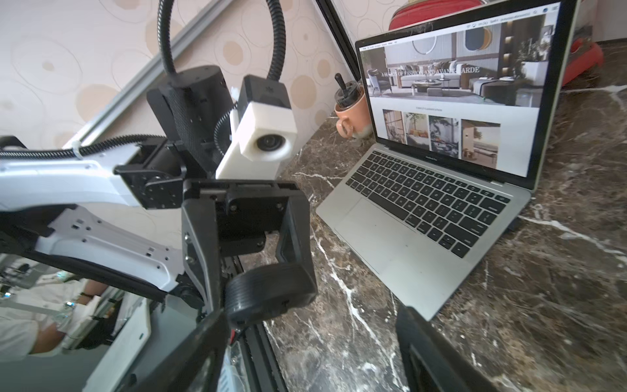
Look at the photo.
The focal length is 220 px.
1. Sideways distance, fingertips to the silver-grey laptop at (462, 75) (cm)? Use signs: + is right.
+18.8
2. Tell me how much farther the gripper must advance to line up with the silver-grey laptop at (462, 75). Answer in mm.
252
